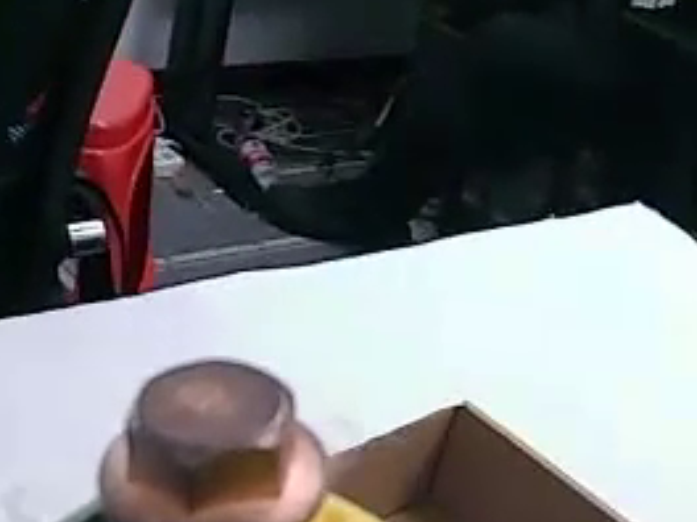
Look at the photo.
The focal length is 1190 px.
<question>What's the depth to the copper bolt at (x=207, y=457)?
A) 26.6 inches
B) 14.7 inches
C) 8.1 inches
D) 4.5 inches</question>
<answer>D) 4.5 inches</answer>
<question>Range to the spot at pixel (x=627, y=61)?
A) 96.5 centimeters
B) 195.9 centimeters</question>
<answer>B) 195.9 centimeters</answer>
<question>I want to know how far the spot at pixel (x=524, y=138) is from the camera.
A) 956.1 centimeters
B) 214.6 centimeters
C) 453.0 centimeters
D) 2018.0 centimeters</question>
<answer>B) 214.6 centimeters</answer>
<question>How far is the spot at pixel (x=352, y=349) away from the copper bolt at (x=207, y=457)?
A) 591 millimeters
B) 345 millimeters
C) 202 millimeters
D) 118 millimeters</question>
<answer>A) 591 millimeters</answer>
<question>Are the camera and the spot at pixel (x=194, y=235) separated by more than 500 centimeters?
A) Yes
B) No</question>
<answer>B) No</answer>
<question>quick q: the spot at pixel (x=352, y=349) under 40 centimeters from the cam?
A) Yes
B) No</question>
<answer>B) No</answer>
